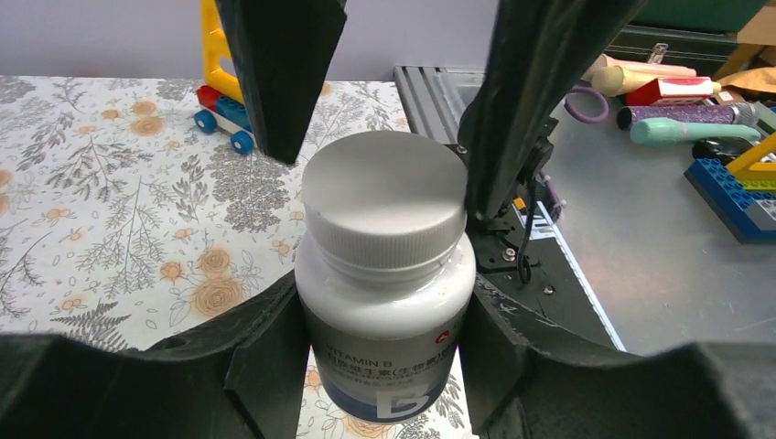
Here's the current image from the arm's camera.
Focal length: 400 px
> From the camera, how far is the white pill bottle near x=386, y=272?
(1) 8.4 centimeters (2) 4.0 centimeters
(1)
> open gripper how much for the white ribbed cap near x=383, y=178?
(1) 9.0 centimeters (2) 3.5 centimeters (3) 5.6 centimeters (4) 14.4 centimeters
(2)
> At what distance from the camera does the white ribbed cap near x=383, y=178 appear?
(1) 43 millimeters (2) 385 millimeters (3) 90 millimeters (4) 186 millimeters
(3)
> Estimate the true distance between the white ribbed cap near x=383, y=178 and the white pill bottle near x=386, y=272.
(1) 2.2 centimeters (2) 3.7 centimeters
(1)
